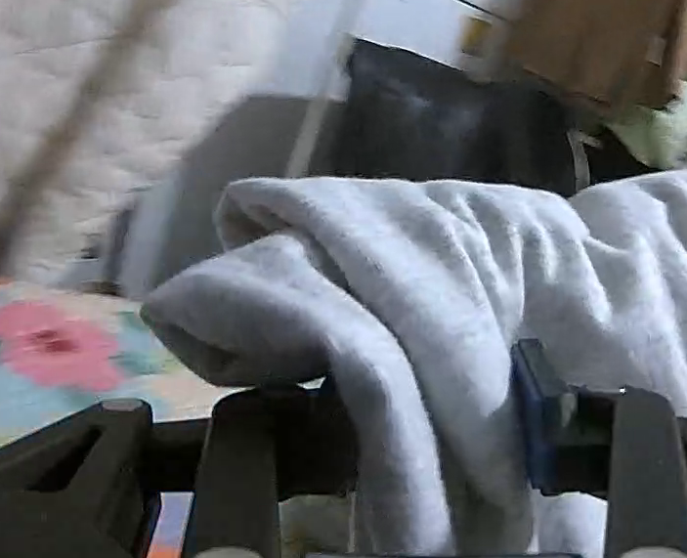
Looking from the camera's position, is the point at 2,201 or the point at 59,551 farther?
the point at 2,201

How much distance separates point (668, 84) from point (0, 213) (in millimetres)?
1090

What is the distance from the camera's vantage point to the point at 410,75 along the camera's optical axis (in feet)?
4.025

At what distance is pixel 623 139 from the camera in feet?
4.514

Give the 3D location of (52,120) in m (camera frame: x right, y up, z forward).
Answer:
(-0.412, 0.208, 0.942)

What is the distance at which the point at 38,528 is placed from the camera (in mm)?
70

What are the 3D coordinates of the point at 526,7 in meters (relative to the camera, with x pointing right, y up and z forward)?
(0.406, 0.611, 1.520)

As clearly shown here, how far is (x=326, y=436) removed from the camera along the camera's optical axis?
0.102m

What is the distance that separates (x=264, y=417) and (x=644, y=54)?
1258 millimetres

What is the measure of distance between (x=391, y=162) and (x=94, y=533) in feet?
3.869

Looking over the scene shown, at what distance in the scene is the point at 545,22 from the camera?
1441 mm

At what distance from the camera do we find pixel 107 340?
0.768m

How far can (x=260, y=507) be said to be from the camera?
76mm

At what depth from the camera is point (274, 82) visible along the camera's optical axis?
4.640 feet

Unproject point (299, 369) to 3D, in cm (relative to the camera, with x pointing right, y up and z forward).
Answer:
(-0.7, -1.4, 10.9)

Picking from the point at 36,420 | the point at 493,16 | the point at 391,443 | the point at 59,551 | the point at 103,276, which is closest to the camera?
the point at 59,551

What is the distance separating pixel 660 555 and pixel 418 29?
153.3 cm

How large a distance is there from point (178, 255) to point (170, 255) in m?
0.016

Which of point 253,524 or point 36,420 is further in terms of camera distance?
point 36,420

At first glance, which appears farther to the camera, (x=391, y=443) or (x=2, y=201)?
(x=2, y=201)

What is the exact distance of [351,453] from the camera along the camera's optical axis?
104 mm

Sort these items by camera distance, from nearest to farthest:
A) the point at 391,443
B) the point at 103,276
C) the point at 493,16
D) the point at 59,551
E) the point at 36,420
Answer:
1. the point at 59,551
2. the point at 391,443
3. the point at 36,420
4. the point at 103,276
5. the point at 493,16

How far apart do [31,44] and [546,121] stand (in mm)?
950
